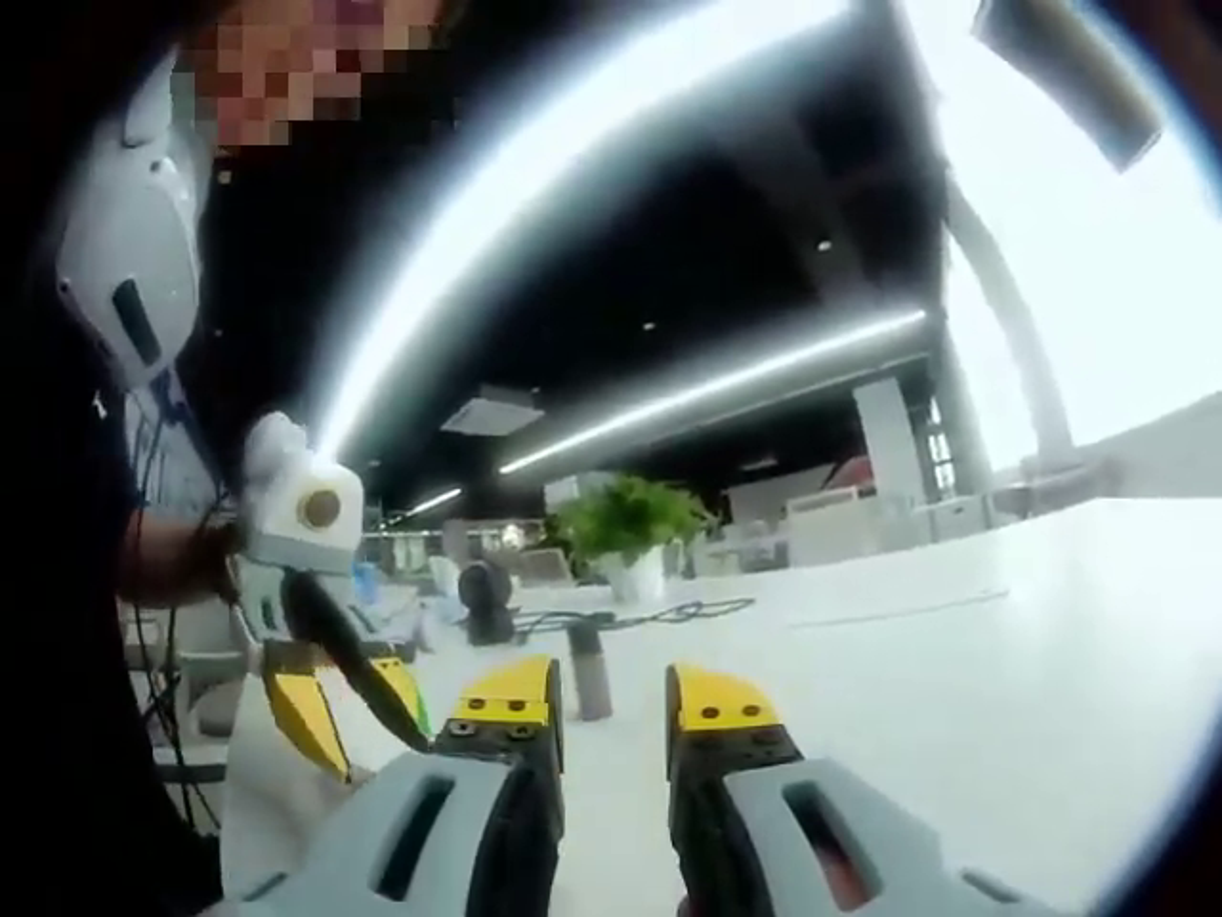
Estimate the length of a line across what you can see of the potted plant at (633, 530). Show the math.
Actual size ≈ 27.9 cm
Edges: (594, 568), (677, 489)
Size in pixels = √((677 − 594)² + (568 − 489)²) = 115 px
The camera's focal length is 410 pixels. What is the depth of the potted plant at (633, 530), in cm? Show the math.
Distance from the camera = focal length × actual size / size in pixels = 410 × 27.9 / 115 = 99.5 cm
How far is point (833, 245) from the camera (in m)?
2.28
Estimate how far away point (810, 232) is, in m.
2.18
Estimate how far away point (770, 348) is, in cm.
360.2
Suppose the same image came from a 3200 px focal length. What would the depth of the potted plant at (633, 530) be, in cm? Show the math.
Distance from the camera = focal length × actual size / size in pixels = 3200 × 27.9 / 115 = 776.3 cm
